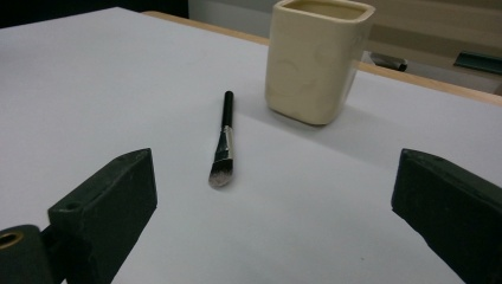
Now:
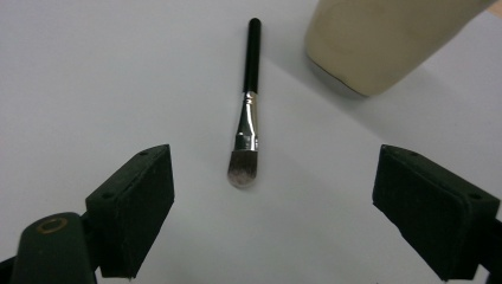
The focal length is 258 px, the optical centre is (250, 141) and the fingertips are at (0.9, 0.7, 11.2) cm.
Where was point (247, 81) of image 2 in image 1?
[224, 122]
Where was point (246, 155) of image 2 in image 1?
[224, 162]
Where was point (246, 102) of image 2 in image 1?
[224, 131]
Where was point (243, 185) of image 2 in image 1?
[222, 183]
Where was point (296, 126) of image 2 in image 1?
[266, 148]
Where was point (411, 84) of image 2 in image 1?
[355, 120]
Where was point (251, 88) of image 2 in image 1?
[228, 123]
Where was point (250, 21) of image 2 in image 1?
[225, 93]
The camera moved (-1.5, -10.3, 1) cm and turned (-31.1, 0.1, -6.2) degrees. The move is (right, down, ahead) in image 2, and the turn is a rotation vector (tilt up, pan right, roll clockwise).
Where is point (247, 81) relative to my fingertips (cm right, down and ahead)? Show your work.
Same point in image 1: (224, 122)
Lens distortion: small
Corrected for the turn = (224, 122) rotated by (31.1, -0.1, 6.2) degrees = (229, -45)
Parallax in y = -45 - 81 = -126 px
Pixels from centre = -45 - 141 = -186 px
Depth = (focal length * move down - pixels from centre * move ahead) / parallax = (258 * (-10.3) - (-186) * 1) / (-126) = (-2657.4 - (-186)) / (-126) = -2471.4 / (-126) = 19.6 cm
Right of the camera = (x - centre x) * depth / focal length = (247 - 250) * 19.6 / 258 = -0.2 cm
Down from the camera = (y - centre y) * depth / focal length = (81 - 141) * 19.6 / 258 = -4.6 cm
Offset = (right, down, depth) - fingertips = (-0.2, -4.6, 19.6) - (0.9, 0.7, 11.2) = (-1.1, -5.3, 8.4) cm
If I closed now, would that point be between the fingertips? no
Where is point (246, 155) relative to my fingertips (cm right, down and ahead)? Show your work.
Same point in image 1: (224, 162)
Lens distortion: small
Corrected for the turn = (224, 162) rotated by (31.1, -0.1, 6.2) degrees = (226, 9)
Parallax in y = 9 - 155 = -146 px
Pixels from centre = 9 - 141 = -132 px
Depth = (focal length * move down - pixels from centre * move ahead) / parallax = (258 * (-10.3) - (-132) * 1) / (-146) = (-2657.4 - (-132)) / (-146) = -2525.4 / (-146) = 17.3 cm
Right of the camera = (x - centre x) * depth / focal length = (246 - 250) * 17.3 / 258 = -0.3 cm
Down from the camera = (y - centre y) * depth / focal length = (155 - 141) * 17.3 / 258 = 0.9 cm
Offset = (right, down, depth) - fingertips = (-0.3, 0.9, 17.3) - (0.9, 0.7, 11.2) = (-1.2, 0.2, 6.1) cm
If I closed now, would that point be between the fingertips? no
